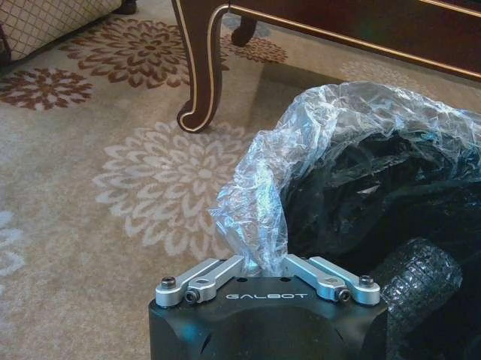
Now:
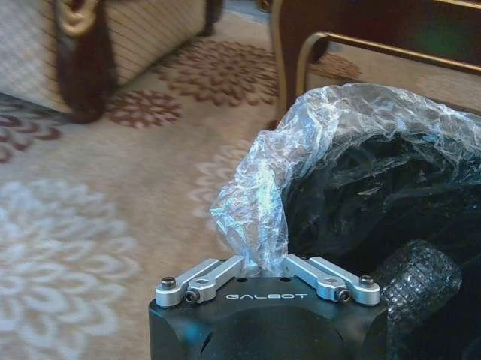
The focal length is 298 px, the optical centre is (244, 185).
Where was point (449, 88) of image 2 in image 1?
[368, 73]
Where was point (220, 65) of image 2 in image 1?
[140, 45]
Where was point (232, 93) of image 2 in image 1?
[152, 74]
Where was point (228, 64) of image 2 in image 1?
[149, 44]
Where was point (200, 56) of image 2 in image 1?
[118, 35]
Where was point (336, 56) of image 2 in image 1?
[264, 40]
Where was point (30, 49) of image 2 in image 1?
out of view
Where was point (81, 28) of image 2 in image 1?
out of view
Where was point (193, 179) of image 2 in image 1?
[99, 163]
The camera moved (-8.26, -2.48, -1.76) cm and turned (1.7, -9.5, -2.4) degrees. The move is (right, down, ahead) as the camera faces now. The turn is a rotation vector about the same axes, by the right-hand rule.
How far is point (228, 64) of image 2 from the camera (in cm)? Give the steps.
Match in image 1: (149, 44)
Lens distortion: small
With the camera's turn undone = (149, 44) rotated by (-1.7, 9.5, 2.4) degrees = (207, 57)
Shift in x = 207 - 228 = -21 px
Pixels from centre = 207 - 244 = -37 px
Depth = (focal length * move right - pixels from centre * move ahead) / shift = (298 * (-8.26) - (-37) * (-1.76)) / (-21) = (-2461.48 - 65.12) / (-21) = -2526.6 / (-21) = 120.3 cm
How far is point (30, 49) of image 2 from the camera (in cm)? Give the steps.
Match in image 1: out of view, so can't triangulate
Depth: about 62.8 cm
